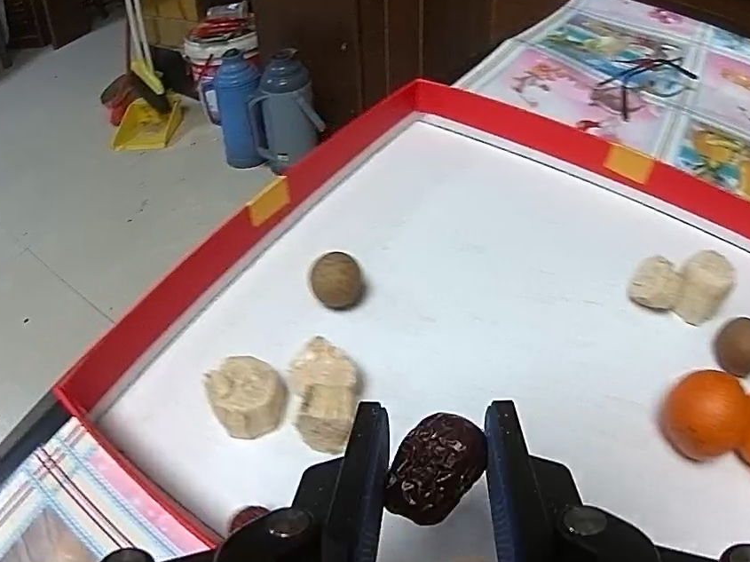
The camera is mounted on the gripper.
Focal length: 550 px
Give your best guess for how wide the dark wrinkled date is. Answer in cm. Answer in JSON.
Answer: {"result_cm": 2}
